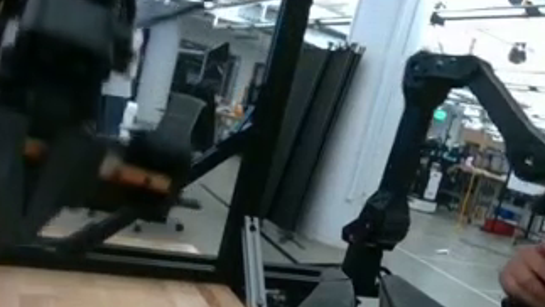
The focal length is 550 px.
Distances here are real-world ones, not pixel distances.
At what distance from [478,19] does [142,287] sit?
14.208 feet

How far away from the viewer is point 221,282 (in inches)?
27.05

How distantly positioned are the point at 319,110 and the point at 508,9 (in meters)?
2.550

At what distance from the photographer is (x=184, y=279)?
676 millimetres

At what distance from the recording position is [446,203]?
4232 millimetres

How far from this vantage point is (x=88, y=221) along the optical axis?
0.713m

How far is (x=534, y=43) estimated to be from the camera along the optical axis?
4.167 metres

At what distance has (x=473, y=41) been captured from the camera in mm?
4384

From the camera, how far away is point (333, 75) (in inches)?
98.58

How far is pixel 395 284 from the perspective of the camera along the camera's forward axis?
9.7 centimetres

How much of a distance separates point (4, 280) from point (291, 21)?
0.419 m

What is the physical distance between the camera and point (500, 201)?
4.092m

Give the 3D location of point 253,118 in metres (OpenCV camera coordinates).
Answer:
(-0.021, -0.041, 0.679)

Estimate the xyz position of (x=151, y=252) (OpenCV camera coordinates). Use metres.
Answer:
(-0.152, 0.126, 0.697)

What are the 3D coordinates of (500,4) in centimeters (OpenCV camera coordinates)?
(179.4, -116.9, 426.6)
